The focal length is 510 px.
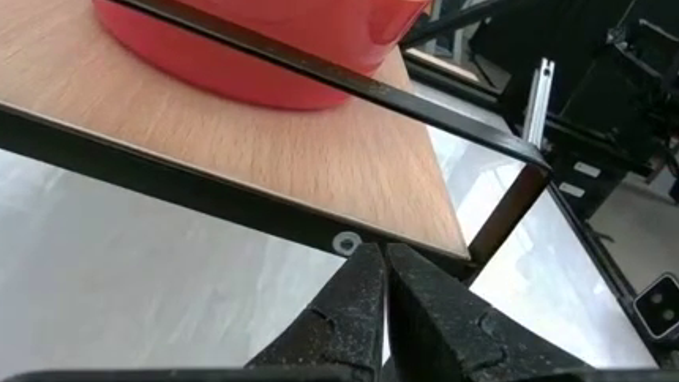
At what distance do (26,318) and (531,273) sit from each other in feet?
1.309

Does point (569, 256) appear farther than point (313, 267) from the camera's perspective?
Yes

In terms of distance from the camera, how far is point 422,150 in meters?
0.187

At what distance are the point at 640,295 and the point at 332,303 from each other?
1.570 ft

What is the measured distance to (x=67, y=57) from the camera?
0.138 m

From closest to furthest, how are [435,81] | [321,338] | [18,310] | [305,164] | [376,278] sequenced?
1. [321,338]
2. [376,278]
3. [305,164]
4. [18,310]
5. [435,81]

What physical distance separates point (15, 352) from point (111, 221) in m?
0.100

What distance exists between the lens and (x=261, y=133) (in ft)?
0.494

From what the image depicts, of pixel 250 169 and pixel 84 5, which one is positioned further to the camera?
pixel 84 5

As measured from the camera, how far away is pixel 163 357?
9.88 inches

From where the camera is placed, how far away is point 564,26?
0.740 metres

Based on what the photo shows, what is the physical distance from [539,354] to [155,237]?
0.286 m

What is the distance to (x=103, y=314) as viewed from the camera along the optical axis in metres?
0.257

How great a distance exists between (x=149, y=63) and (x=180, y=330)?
162 millimetres

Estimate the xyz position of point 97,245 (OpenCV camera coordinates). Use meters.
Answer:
(-0.138, 0.031, 0.290)

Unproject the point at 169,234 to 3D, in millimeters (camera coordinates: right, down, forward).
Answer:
(-106, 27, 319)

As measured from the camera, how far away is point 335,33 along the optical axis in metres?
0.145

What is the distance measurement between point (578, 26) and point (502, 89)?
14.2 centimetres

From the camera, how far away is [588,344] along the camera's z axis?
0.418 metres

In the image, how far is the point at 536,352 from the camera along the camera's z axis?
6.2cm

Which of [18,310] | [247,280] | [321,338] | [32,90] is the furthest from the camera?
[247,280]

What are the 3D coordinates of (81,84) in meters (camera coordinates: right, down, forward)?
(-0.067, -0.028, 0.131)
